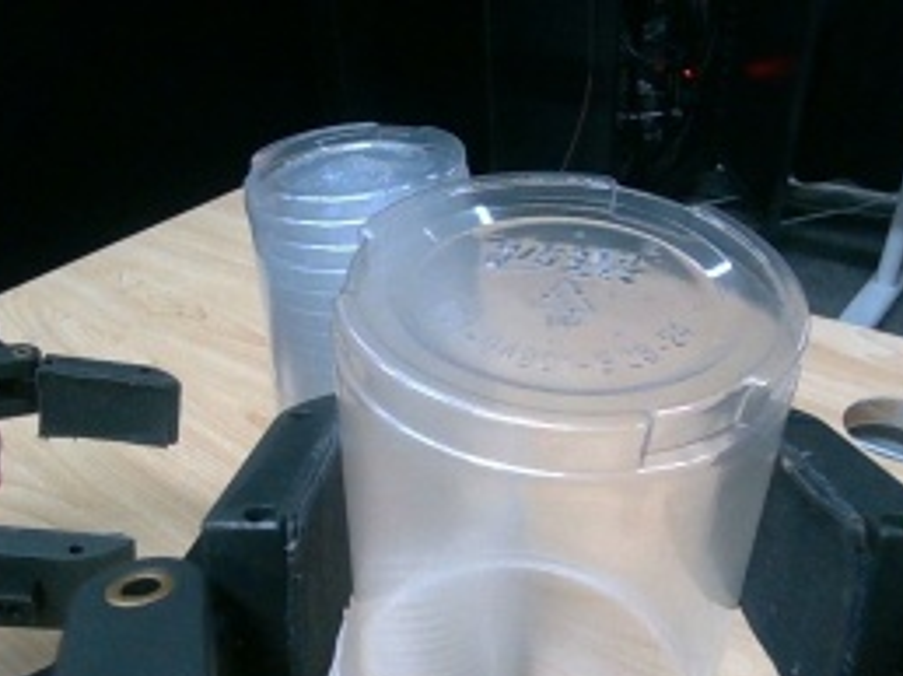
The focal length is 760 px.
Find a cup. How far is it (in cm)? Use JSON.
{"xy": [572, 320], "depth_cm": 7.4}
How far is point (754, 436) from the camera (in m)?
0.071
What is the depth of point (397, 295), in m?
0.076
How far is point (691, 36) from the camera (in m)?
1.833
